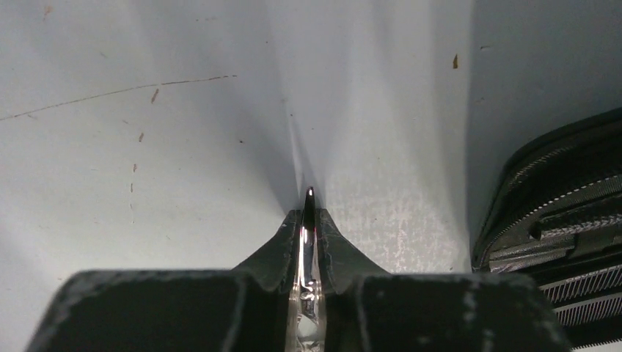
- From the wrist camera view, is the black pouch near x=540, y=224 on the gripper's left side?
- no
